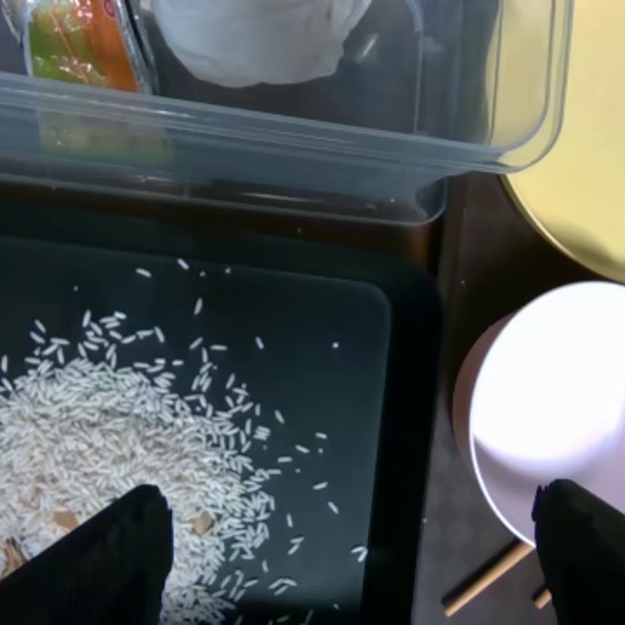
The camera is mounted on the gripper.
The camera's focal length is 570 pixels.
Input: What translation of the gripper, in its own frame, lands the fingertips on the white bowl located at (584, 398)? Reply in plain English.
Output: You'd move 12 centimetres right, 9 centimetres down and 17 centimetres forward.
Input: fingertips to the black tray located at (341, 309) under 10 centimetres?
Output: no
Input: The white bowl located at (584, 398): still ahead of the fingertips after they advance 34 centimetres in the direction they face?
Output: no
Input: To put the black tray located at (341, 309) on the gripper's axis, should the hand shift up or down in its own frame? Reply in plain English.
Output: In gripper coordinates, pointing straight at the black tray located at (341, 309) requires the gripper to move down.
